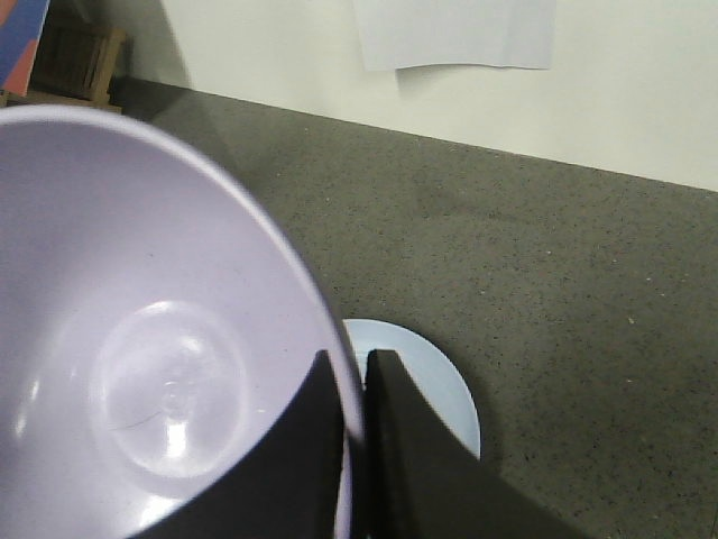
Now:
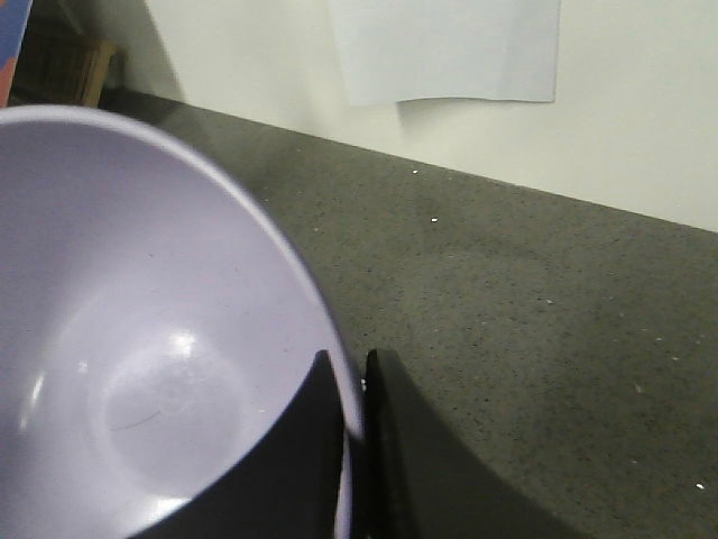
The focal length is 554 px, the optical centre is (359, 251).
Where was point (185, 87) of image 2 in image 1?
[192, 72]
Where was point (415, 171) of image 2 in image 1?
[419, 144]
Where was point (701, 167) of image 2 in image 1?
[684, 127]
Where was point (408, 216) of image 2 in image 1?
[415, 184]
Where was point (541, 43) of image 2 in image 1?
[537, 15]
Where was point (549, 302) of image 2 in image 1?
[548, 253]
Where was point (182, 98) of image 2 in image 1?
[188, 84]
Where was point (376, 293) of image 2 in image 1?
[388, 252]
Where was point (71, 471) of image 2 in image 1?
moved
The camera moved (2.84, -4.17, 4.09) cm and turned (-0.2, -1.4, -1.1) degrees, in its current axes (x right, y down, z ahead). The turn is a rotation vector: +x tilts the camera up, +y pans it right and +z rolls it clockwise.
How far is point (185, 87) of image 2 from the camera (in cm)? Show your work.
Match in image 1: (192, 72)
Lens distortion: small
Without the rotation = (192, 72) rotated by (0.2, 1.4, 1.1) degrees = (210, 68)
Shift in x = 210 − 185 = 25 px
Pixels from centre = 210 − 359 = -149 px
Depth = (focal length × move right − pixels from centre × move ahead) / shift = (554 × 2.84 − (-149) × 4.09) / 25 = (1573.36 − (-609.41)) / 25 = 2182.77 / 25 = 87.3 cm
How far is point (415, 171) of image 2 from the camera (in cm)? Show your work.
Match in image 1: (419, 144)
Lens distortion: small
Without the rotation = (419, 144) rotated by (0.2, 1.4, 1.1) degrees = (435, 143)
Shift in y = 143 − 171 = -28 px
Pixels from centre = 143 − 251 = -108 px
Depth = (focal length × move down − pixels from centre × move ahead) / shift = (554 × (-4.17) − (-108) × 4.09) / (-28) = (-2310.18 − (-441.72)) / (-28) = -1868.46 / (-28) = 66.7 cm
